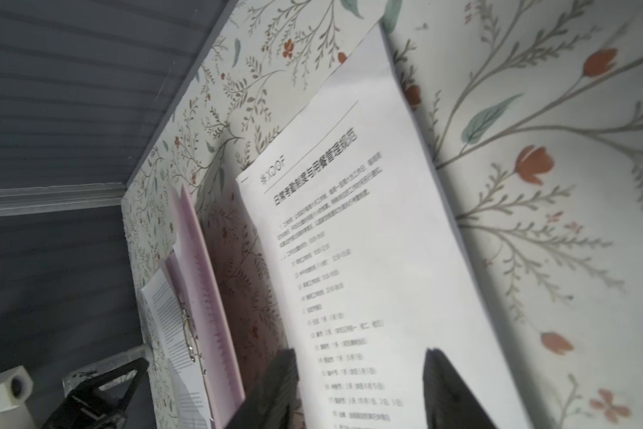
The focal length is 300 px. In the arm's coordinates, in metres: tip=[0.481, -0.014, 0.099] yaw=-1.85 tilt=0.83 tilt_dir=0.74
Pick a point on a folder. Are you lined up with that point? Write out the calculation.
Folder: at (207, 267)
Spot straight below the gripper: (469, 287)
Error right in the picture: about -0.224 m
Error up in the picture: about -0.025 m, ignoring height (the point only appears above the landing spot because of the viewpoint)
Picture right, in the arm's axes = (cos(yaw), sin(yaw)) = (cos(-1.85), sin(-1.85)) = (-0.276, -0.961)
Picture up, in the arm's axes = (-sin(yaw), cos(yaw)) = (0.961, -0.276)
Move = error right * picture right + error up * picture up = -0.224 * (-0.276, -0.961) + (-0.025) * (0.961, -0.276) = (0.038, 0.222) m
Goal = tip + move = (0.481, -0.014) + (0.038, 0.222) = (0.519, 0.208) m
Distance to move = sqrt(0.038^2 + 0.222^2) = 0.225 m
Lined up (within 0.02 m)? 0.225 >= 0.02, so no
